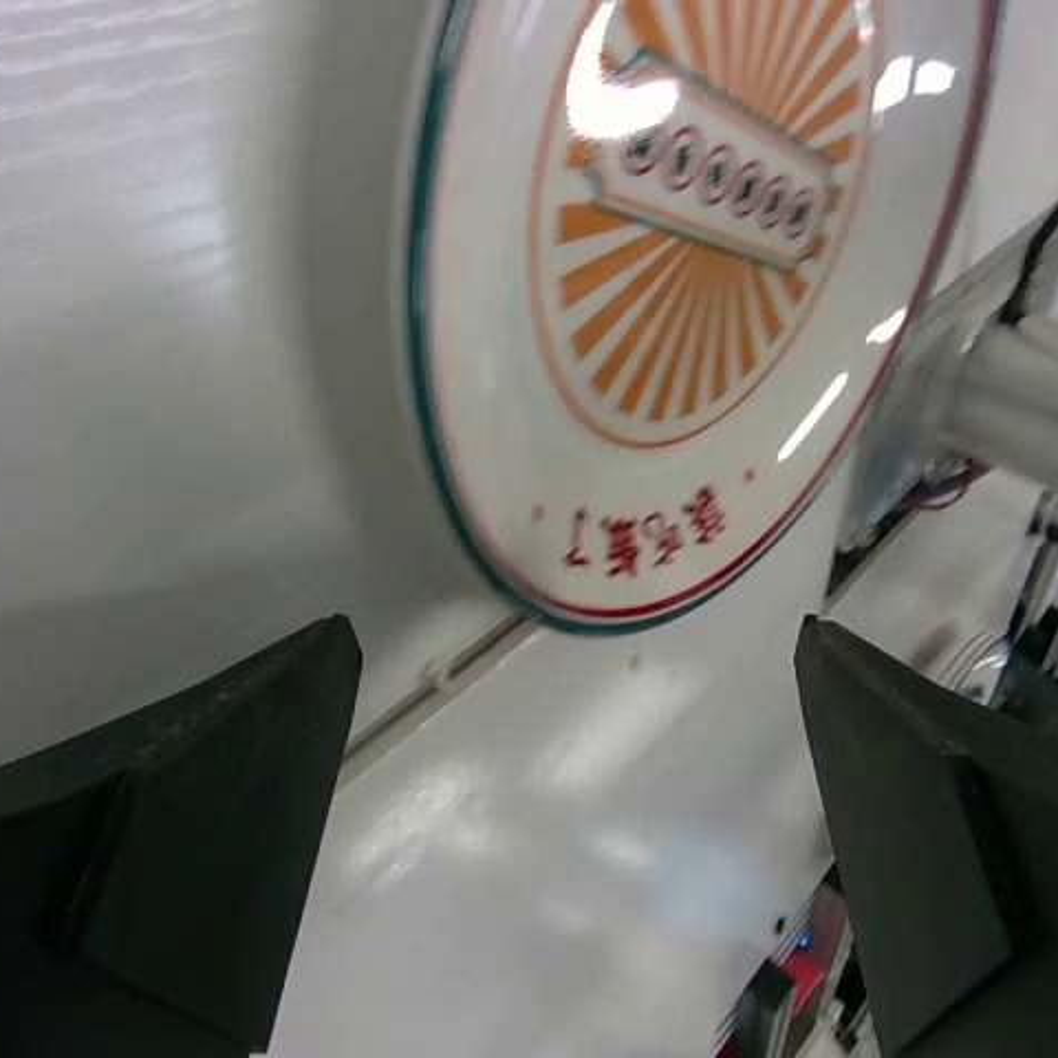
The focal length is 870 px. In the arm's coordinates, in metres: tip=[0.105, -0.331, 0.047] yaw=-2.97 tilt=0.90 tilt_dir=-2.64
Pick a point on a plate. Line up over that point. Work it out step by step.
Plate: pixel (686, 203)
Spot straight below the gripper: (412, 546)
Gap right in the image ≈ 0.081 m
Gap up in the image ≈ 0.050 m
Image right, in the arm's axes = (cos(yaw), sin(yaw)) = (cos(-2.97), sin(-2.97)) = (-0.985, -0.171)
Image up, in the arm's axes = (-sin(yaw), cos(yaw)) = (0.171, -0.985)
Move = gap right · image right + gap up · image up = 0.081 · (-0.985, -0.171) + 0.050 · (0.171, -0.985) = (-0.071, -0.063) m
Target = tip + move = (0.105, -0.331) + (-0.071, -0.063) = (0.034, -0.394) m
Distance to move = √((-0.071)² + (-0.063)²) = 0.095 m
Lined up already (within 0.02 m)? 0.095 ≥ 0.02, so no
